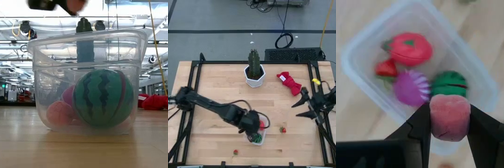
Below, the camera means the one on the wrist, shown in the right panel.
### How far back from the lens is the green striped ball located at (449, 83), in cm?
roughly 22.1 cm

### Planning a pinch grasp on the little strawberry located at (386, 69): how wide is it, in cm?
roughly 3.3 cm

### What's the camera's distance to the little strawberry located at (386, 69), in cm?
roughly 22.4 cm

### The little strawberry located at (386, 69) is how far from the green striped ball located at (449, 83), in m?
roughly 0.095 m

